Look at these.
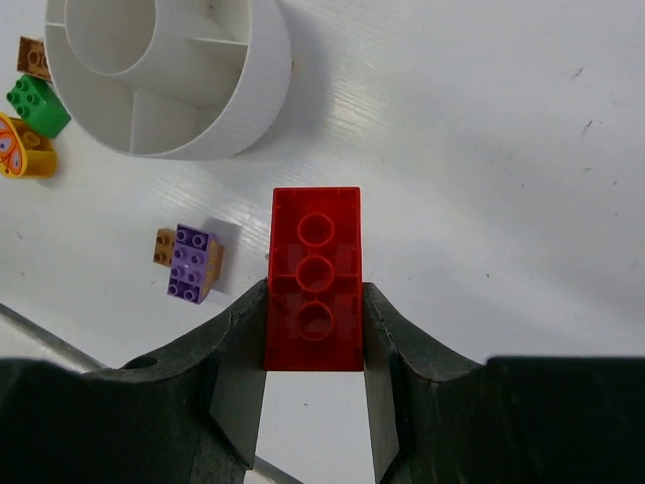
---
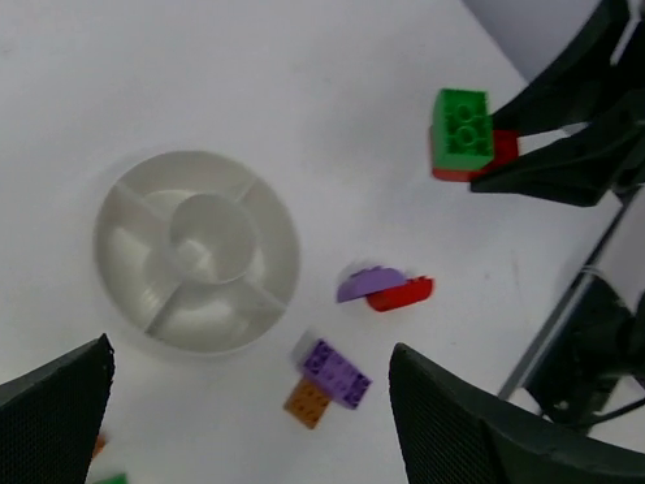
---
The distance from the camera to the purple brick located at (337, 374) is 17.4 inches.
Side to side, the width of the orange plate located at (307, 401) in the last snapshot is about 1.4 inches.
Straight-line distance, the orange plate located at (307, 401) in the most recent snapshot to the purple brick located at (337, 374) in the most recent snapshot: 1.4 inches.
